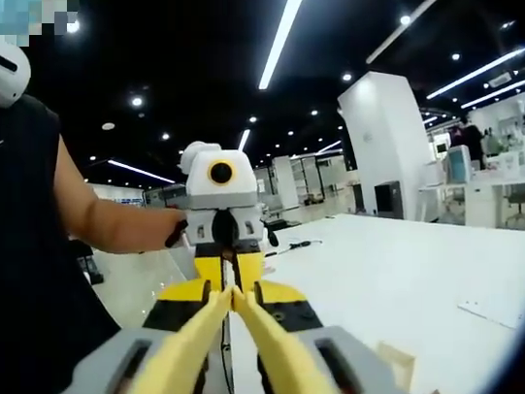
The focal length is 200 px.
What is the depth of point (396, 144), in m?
2.072
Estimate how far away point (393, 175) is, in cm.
222.9
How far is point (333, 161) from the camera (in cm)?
548.1
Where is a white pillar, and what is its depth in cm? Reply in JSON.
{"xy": [286, 185], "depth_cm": 587.4}
